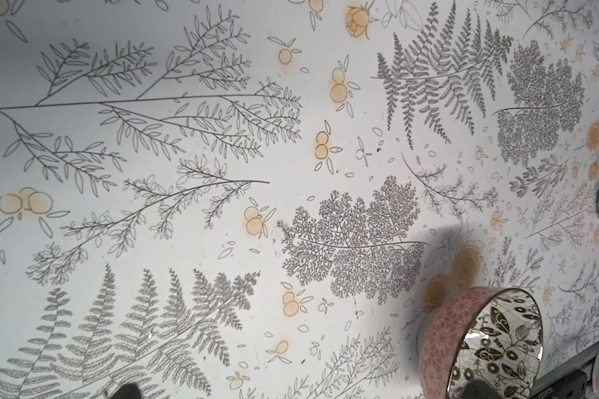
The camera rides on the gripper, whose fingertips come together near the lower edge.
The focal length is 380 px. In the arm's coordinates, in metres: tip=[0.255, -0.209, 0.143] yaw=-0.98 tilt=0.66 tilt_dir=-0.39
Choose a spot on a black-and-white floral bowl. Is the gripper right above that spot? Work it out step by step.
Black-and-white floral bowl: at (494, 351)
Where the gripper would land: (169, 261)
Gap right in the image ≈ 0.261 m
Gap up in the image ≈ -0.111 m
Image right, in the arm's axes = (cos(yaw), sin(yaw)) = (cos(-0.98), sin(-0.98)) = (0.557, -0.830)
Image up, in the arm's axes = (-sin(yaw), cos(yaw)) = (0.830, 0.557)
Move = gap right · image right + gap up · image up = 0.261 · (0.557, -0.830) + (-0.111) · (0.830, 0.557) = (0.053, -0.278) m
Target = tip + move = (0.255, -0.209) + (0.053, -0.278) = (0.308, -0.487) m
Length of the move = √(0.053² + (-0.278)²) = 0.283 m
Lined up (within 0.02 m)? 0.283 ≥ 0.02, so no
